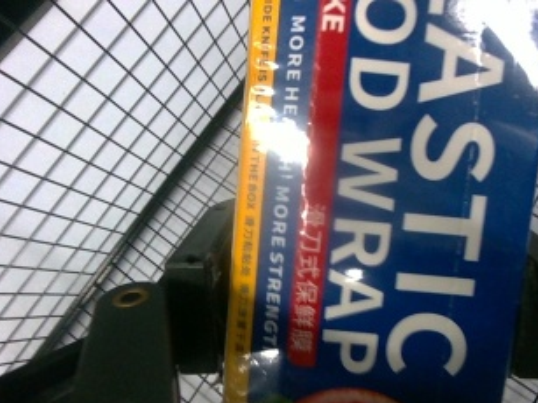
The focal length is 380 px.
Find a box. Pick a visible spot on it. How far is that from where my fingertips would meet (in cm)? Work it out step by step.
Where the fingertips would meet: at (345, 232), depth: about 11.2 cm
Box: at (396, 90), depth: about 5.5 cm
Ahead = object depth - fingertip depth = 5.5 - 11.2 = -5.7 cm
Right of the fingertips: about 0.3 cm
Down from the fingertips: about -2.4 cm
Total distance = sqrt(ahead^2 + right^2 + down^2) = sqrt((-5.7)^2 + 0.3^2 + (-2.4)^2) = 6.2 cm
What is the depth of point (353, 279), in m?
0.06
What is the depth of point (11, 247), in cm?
14.2
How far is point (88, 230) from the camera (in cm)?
17.1
